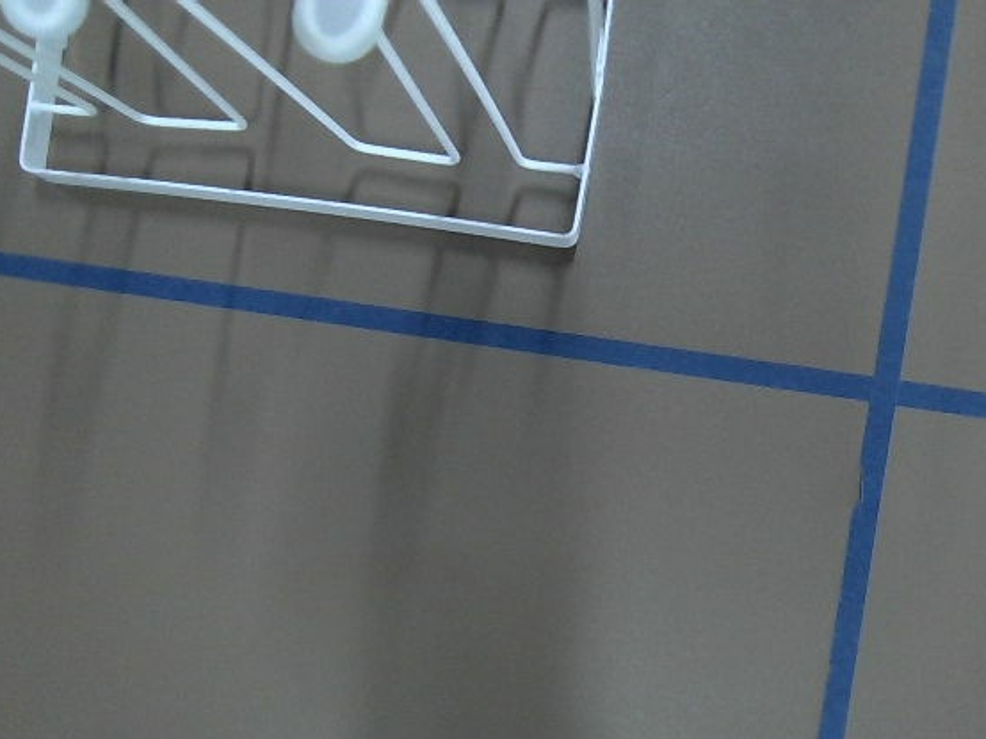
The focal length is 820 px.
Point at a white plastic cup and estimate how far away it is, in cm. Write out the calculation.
Position in the image: (337, 31)
Edge pixels: (296, 32), (381, 32)
Apparent size = 381 − 296 = 85 px
Real size ≈ 1.8 cm
Distance from the camera = focal length × real size / apparent size = 820 × 1.8 / 85 = 17.4 cm
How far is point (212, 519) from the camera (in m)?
0.34
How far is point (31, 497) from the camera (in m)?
0.34
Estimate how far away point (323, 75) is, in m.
0.33
